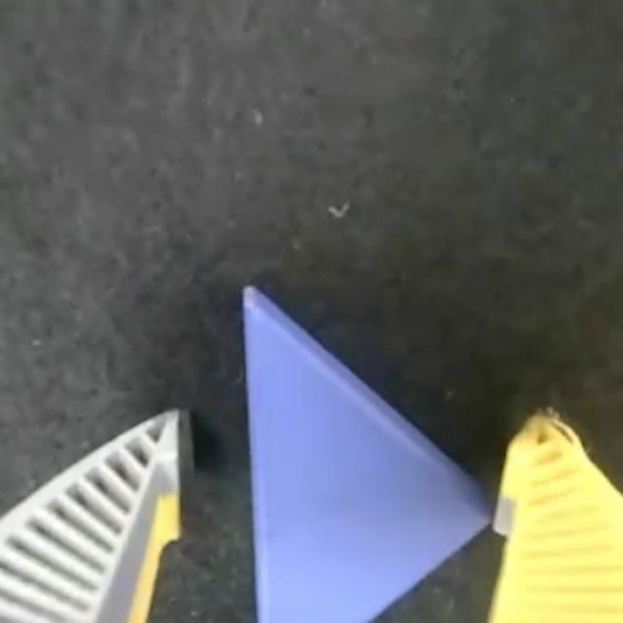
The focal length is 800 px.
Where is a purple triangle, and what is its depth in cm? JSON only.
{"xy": [337, 501], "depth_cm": 11.5}
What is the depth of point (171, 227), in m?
0.108
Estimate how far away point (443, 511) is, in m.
0.116
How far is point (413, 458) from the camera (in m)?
0.114
